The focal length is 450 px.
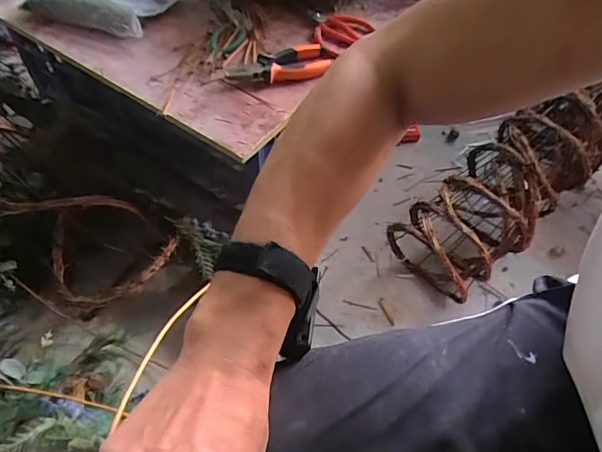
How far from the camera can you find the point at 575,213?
1083 mm

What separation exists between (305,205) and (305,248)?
3.0 cm

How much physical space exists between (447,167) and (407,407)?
90.5cm

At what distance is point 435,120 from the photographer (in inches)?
12.93

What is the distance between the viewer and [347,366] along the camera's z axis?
346 mm

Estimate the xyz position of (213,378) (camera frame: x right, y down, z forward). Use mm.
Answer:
(-52, 90, 264)

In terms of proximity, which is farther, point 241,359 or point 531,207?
point 531,207

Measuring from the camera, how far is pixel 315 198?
0.313 meters

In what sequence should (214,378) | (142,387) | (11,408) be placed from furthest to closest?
(142,387), (11,408), (214,378)

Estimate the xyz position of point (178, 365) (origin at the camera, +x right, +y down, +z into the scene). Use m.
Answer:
(-0.077, 0.089, 0.283)

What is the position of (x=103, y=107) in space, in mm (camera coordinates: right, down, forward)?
(-509, -305, 1149)

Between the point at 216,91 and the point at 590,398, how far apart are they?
1.714 feet

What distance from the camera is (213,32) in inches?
26.10

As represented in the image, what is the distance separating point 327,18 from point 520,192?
0.483 metres

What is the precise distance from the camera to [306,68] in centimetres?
61.5

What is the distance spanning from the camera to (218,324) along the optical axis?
0.286 meters

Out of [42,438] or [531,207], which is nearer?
[42,438]

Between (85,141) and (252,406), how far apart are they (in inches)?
30.70

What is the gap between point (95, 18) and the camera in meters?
0.641

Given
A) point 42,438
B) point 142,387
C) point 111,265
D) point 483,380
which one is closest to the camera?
point 483,380

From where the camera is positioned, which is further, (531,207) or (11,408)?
(531,207)

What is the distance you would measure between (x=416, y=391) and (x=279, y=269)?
0.146 m

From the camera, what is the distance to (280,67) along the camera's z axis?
59.7cm
